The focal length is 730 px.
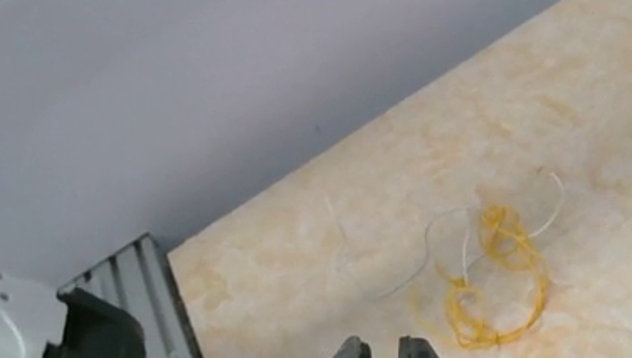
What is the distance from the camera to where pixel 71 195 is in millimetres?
749

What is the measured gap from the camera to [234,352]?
594mm

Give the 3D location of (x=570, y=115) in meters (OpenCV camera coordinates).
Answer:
(0.223, -0.056, 0.623)

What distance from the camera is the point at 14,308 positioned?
1.376 ft

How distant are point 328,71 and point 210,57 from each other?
122 millimetres

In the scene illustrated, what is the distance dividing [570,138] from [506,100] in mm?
98

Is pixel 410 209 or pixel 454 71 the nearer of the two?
pixel 410 209

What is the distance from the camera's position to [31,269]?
767 millimetres

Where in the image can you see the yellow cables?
(498, 279)

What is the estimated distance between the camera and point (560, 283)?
48.8 centimetres

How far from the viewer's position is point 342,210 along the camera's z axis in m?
0.669

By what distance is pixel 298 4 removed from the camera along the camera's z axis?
0.740 meters

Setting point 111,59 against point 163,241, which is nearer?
point 111,59

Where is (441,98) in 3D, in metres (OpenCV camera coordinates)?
(0.127, -0.081, 0.734)

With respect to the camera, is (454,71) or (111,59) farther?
(454,71)

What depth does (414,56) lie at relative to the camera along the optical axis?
31.62 inches

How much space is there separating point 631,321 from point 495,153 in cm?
22.7

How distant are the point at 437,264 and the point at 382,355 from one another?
3.52 inches
